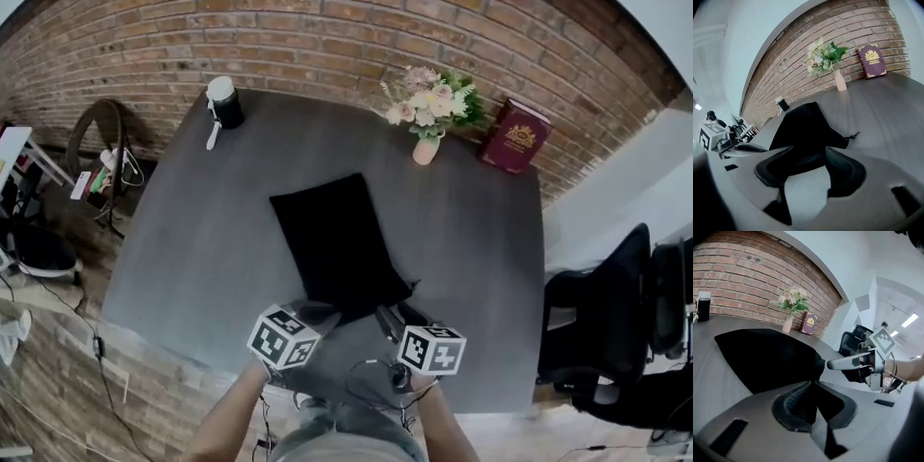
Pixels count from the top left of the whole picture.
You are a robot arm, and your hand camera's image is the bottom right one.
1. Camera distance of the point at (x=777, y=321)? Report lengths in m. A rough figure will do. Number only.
0.57
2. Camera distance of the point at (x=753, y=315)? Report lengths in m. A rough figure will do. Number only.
0.43
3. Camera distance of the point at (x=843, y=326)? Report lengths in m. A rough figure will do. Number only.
0.90
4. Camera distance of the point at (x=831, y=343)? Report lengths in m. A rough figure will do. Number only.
0.98
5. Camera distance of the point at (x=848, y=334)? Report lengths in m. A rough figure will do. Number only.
0.85
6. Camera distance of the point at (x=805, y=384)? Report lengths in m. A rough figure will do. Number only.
0.09
